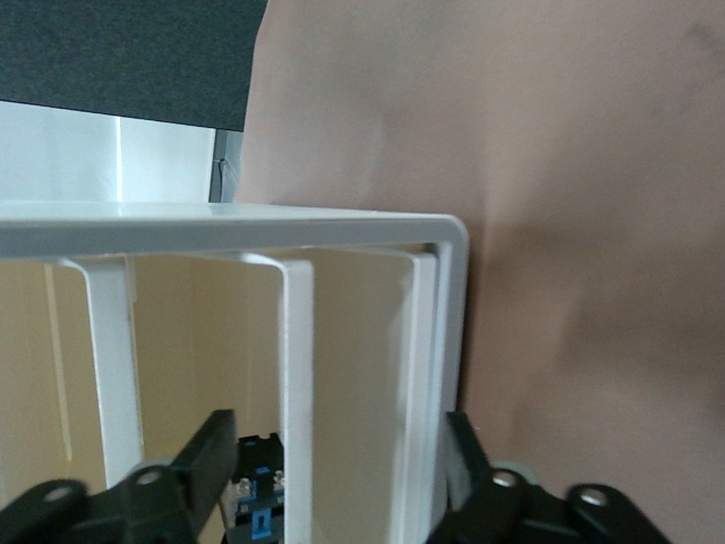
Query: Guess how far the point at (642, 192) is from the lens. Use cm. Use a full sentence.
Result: The range from the camera to the point at (642, 192) is 15 centimeters.
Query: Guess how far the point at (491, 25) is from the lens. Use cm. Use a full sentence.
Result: The range from the camera to the point at (491, 25) is 21 centimeters.
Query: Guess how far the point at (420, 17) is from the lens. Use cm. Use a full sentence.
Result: The range from the camera to the point at (420, 17) is 25 centimeters.
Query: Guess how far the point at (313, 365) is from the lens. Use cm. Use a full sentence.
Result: The range from the camera to the point at (313, 365) is 19 centimeters.
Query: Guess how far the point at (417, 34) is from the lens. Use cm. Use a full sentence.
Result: The range from the camera to the point at (417, 34) is 26 centimeters.
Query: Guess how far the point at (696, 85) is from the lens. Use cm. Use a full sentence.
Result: The range from the camera to the point at (696, 85) is 14 centimeters.
